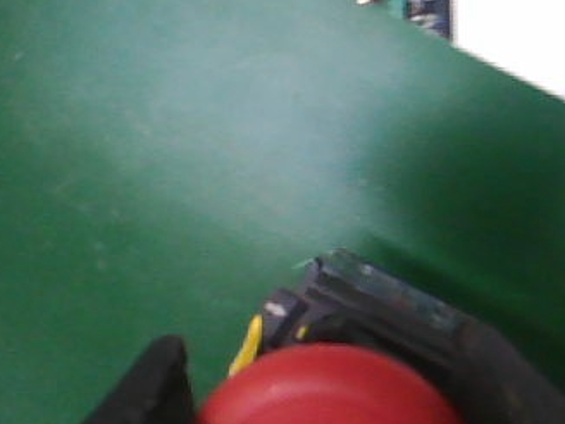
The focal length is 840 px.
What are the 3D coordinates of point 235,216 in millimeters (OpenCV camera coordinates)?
(-11, 1, 202)

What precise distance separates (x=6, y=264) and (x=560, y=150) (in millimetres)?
136

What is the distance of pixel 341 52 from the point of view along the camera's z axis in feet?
0.635

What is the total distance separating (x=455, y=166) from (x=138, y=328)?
86 millimetres

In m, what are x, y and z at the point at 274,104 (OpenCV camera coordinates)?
(-0.002, -0.025, 0.198)

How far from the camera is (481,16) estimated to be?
0.835 feet

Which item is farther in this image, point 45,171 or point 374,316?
point 45,171

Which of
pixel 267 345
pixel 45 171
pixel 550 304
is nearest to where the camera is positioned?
pixel 267 345

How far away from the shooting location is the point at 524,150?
187 millimetres

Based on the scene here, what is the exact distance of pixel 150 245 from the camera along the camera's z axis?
207 millimetres

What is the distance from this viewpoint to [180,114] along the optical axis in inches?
7.98

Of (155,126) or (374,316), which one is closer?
(374,316)

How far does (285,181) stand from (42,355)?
7.5cm

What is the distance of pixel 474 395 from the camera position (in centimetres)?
10.0

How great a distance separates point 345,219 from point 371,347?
0.245 feet

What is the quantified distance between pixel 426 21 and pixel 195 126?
3.63 inches

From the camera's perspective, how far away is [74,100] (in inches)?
8.17

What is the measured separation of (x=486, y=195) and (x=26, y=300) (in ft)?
0.377

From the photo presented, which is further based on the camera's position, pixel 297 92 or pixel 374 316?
pixel 297 92

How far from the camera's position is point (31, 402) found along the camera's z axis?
8.53 inches

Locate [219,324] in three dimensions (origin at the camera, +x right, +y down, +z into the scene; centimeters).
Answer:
(-1.5, 2.7, 20.6)

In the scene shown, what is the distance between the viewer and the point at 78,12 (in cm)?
20.6

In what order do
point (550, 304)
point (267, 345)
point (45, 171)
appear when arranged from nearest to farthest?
point (267, 345) → point (550, 304) → point (45, 171)
